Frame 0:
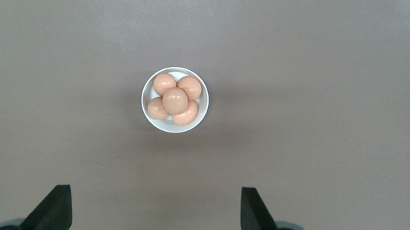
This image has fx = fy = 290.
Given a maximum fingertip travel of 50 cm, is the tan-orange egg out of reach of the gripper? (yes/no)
no

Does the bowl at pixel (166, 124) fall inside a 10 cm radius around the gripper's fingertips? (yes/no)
no

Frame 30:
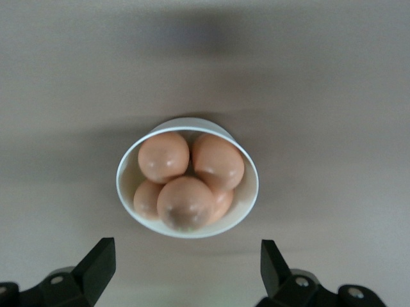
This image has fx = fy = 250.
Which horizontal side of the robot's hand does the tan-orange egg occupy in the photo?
right

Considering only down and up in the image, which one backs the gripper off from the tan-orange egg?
down

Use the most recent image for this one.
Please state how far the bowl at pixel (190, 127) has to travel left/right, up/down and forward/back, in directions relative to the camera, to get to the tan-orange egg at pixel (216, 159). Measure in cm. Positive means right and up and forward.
[+2.1, -2.4, +1.2]

